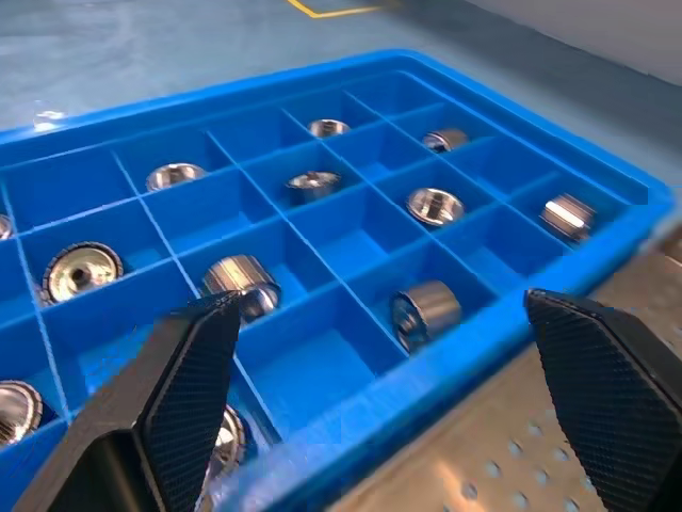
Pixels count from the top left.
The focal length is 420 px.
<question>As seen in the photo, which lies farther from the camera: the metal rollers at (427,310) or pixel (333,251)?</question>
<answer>pixel (333,251)</answer>
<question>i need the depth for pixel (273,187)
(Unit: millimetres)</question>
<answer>268 millimetres</answer>
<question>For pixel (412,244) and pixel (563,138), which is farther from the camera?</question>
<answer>pixel (563,138)</answer>
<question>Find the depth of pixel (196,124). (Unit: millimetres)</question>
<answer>267 millimetres</answer>
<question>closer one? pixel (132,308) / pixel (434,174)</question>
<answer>pixel (132,308)</answer>
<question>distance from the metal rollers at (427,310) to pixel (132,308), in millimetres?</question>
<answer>134 millimetres</answer>
